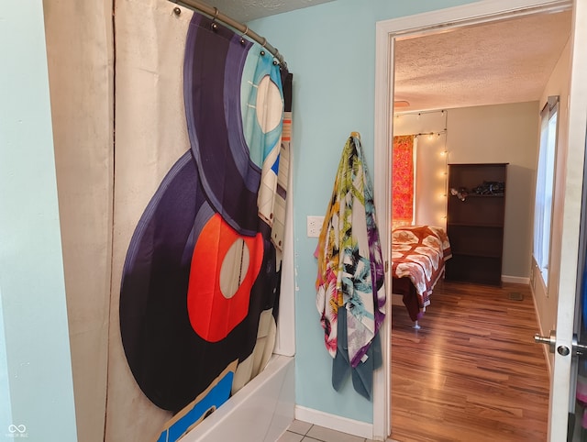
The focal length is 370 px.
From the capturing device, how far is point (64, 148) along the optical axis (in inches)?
37.4

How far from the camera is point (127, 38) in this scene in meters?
1.14

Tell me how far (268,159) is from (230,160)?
30 centimetres

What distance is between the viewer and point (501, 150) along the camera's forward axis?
201 inches

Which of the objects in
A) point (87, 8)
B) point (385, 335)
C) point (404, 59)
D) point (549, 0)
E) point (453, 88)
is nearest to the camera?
point (87, 8)

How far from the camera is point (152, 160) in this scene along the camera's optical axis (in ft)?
4.09

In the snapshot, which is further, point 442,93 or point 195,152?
point 442,93

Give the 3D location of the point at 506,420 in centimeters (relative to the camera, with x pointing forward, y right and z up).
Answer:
(228, 130, -122)

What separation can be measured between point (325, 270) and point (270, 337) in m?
0.56

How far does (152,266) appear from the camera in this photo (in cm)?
127

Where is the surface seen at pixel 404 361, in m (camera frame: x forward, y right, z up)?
(3.02, 0.89, -1.14)

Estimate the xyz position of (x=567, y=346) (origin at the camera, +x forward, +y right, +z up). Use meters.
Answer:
(1.06, 0.78, -0.35)

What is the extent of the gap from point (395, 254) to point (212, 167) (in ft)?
10.5

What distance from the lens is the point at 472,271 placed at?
5.23m

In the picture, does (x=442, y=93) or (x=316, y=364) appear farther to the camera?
(x=442, y=93)

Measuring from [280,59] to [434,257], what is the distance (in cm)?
324

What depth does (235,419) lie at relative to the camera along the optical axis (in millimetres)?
1718

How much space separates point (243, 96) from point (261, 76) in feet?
0.64

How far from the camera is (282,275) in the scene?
7.32 feet

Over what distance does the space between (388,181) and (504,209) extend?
388cm

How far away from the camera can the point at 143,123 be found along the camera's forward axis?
1.20m

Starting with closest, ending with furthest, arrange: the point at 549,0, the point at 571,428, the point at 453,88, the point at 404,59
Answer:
the point at 571,428 → the point at 549,0 → the point at 404,59 → the point at 453,88
